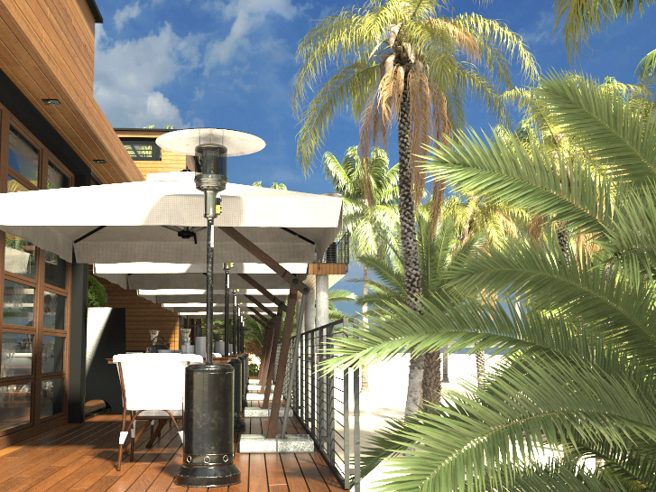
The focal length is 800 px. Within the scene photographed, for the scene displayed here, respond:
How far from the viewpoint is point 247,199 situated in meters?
5.59

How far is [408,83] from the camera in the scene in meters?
20.7

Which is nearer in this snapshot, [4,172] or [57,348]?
[4,172]

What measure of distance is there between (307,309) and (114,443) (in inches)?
858

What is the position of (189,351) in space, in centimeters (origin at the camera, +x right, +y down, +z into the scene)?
(-113, 86, 648)

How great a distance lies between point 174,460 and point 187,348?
3.23 feet

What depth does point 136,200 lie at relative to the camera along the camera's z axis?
552 centimetres

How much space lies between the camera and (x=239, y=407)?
812cm

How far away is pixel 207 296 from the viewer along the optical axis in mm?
5008

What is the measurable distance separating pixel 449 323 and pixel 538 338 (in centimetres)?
50

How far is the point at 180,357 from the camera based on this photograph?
5.42 m

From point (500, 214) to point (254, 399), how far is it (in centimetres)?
1806

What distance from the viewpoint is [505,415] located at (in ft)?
10.7

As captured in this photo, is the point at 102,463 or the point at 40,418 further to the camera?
the point at 40,418

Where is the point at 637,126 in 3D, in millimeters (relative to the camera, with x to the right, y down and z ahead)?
(1862, -716, 4860)

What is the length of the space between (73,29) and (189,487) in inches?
226

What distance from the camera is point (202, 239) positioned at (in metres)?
7.86

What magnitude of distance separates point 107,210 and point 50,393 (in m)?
3.53

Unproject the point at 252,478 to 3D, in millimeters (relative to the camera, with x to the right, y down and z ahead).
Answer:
(-478, 1467, 5001)

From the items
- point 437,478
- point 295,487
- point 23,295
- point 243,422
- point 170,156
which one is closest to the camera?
point 437,478

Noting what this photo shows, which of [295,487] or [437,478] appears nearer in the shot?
[437,478]

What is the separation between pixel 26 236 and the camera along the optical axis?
245 inches

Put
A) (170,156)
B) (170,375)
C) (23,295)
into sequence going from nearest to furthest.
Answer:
(170,375), (23,295), (170,156)
